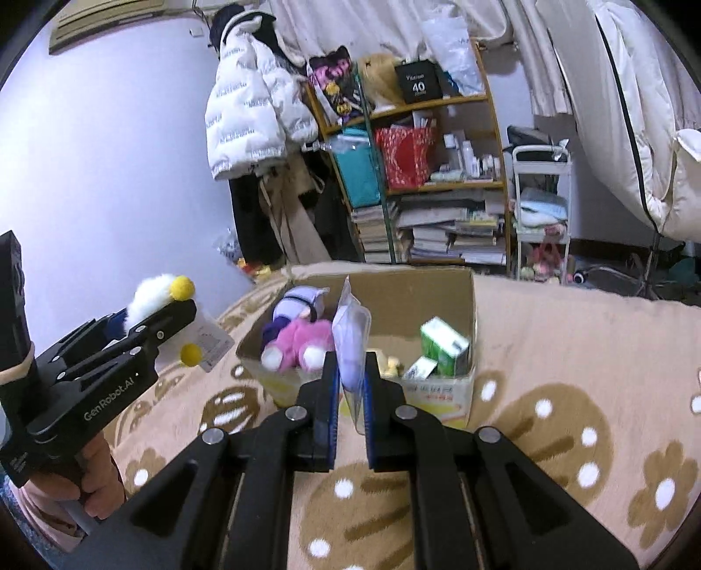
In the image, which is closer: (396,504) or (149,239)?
(396,504)

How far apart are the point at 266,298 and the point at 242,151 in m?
0.56

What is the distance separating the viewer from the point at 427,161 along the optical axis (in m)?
0.94

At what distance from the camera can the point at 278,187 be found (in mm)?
1110

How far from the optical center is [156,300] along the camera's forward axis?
0.450ft

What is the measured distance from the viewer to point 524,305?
353mm

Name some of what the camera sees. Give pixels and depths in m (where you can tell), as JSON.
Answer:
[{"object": "pink plush", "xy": [302, 342], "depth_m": 0.238}, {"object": "green carton", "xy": [443, 347], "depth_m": 0.244}, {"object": "patterned rug", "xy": [570, 351], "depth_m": 0.256}, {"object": "clear bag", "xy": [351, 347]}, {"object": "purple-haired doll", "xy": [298, 307], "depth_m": 0.300}, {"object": "cardboard box", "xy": [438, 290], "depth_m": 0.307}]

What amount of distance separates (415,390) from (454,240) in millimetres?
1009

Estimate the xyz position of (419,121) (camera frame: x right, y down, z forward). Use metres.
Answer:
(0.257, -0.619, 0.823)

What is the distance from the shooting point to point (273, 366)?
222mm

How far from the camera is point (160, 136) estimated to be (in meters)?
0.91

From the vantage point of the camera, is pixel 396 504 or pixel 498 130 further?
pixel 498 130

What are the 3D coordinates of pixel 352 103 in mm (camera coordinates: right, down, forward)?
(10, -752, 898)

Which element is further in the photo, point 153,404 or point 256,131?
point 256,131

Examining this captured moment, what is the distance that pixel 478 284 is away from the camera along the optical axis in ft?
1.41

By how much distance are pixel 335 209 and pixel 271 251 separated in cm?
36.6

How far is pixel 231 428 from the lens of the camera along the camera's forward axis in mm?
322

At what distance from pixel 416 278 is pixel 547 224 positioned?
2.218 ft
